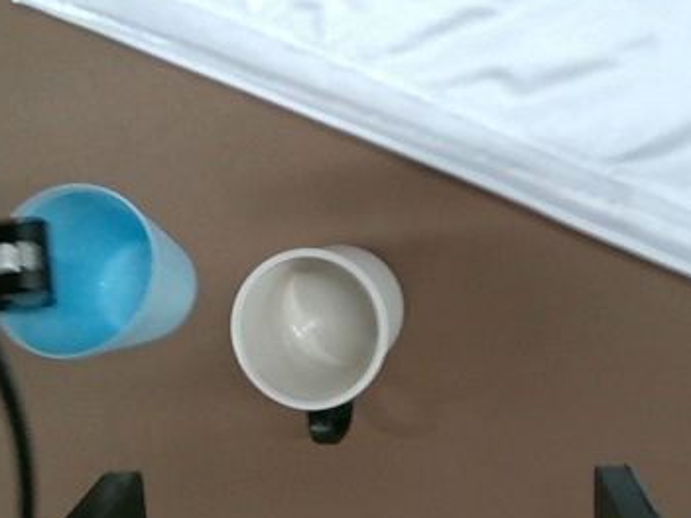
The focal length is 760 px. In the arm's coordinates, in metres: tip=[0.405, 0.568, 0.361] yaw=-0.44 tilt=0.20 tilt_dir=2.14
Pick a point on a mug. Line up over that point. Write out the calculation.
Mug: at (312, 323)
Where the gripper would land: (494, 286)
Gap right in the picture ≈ -0.115 m
Gap up in the picture ≈ -0.020 m
Picture right, in the arm's axes = (cos(yaw), sin(yaw)) = (cos(-0.44), sin(-0.44)) = (0.905, -0.426)
Picture up, in the arm's axes = (-sin(yaw), cos(yaw)) = (0.426, 0.905)
Move = gap right × picture right + gap up × picture up = -0.115 × (0.905, -0.426) + (-0.020) × (0.426, 0.905) = (-0.113, 0.031) m
Goal = tip + move = (0.405, 0.568) + (-0.113, 0.031) = (0.292, 0.599) m
Distance to move = √((-0.113)² + 0.031²) = 0.117 m
Lined up before the move (within 0.02 m)? 0.117 ≥ 0.02, so no
